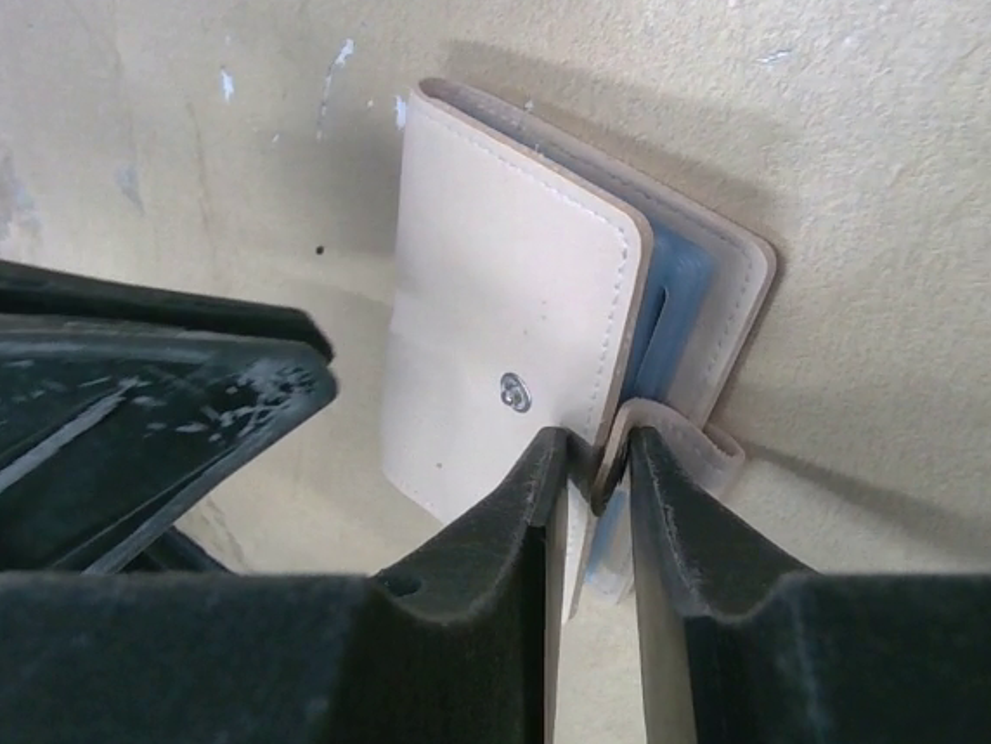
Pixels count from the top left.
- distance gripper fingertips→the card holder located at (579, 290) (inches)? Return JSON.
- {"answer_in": 1.3}
